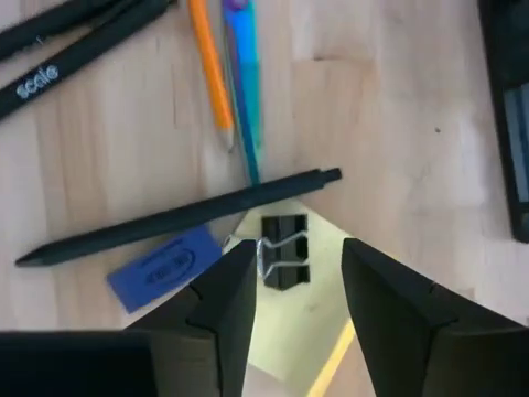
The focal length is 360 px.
Should the gripper head left in the camera's view if it wants to get sideways closer to the blue eraser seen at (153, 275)?
A. no
B. yes
Answer: B. yes
To drop the blue eraser out of the shot soonest, which way should the camera pan, right or left?
A. left
B. right
Answer: B. right
